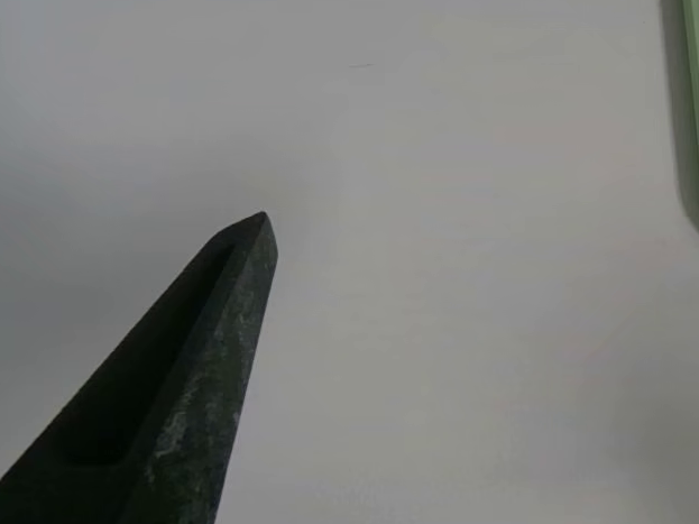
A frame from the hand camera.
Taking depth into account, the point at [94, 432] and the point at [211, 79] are 24.1 centimeters apart.
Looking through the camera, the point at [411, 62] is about 31.1 centimeters away.
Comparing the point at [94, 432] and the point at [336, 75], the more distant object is the point at [336, 75].
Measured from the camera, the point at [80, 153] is 30.2 centimeters away.
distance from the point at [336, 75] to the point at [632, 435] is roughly 19.7 centimeters
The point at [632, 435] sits 29.0 centimeters from the camera.
